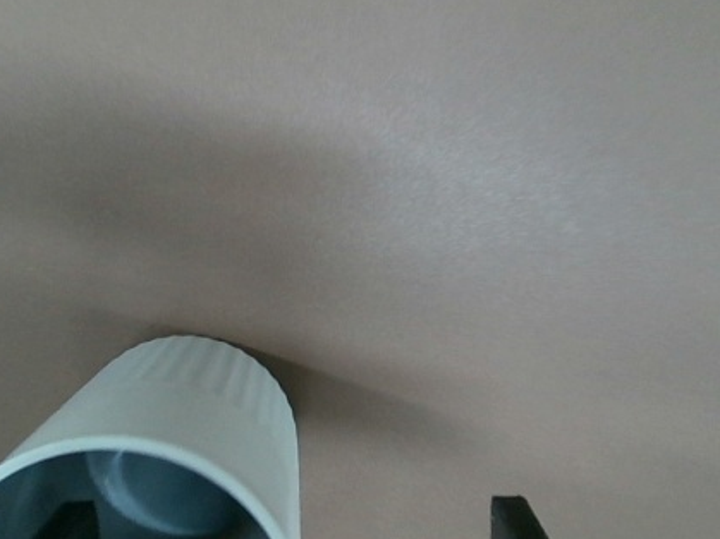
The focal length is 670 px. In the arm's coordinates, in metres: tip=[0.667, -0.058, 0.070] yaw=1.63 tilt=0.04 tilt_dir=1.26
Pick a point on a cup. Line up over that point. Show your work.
Cup: pixel (138, 517)
Spot straight below the gripper: (295, 510)
Gap right in the picture ≈ -0.055 m
Gap up in the picture ≈ -0.031 m
Picture right, in the arm's axes = (cos(yaw), sin(yaw)) = (cos(1.63), sin(1.63)) = (-0.059, 0.998)
Picture up, in the arm's axes = (-sin(yaw), cos(yaw)) = (-0.998, -0.059)
Move = gap right · picture right + gap up · picture up = -0.055 · (-0.059, 0.998) + (-0.031) · (-0.998, -0.059) = (0.034, -0.053) m
Goal = tip + move = (0.667, -0.058) + (0.034, -0.053) = (0.701, -0.111) m
Distance to move = √(0.034² + (-0.053)²) = 0.063 m
Lined up already (within 0.02 m)? 0.063 ≥ 0.02, so no
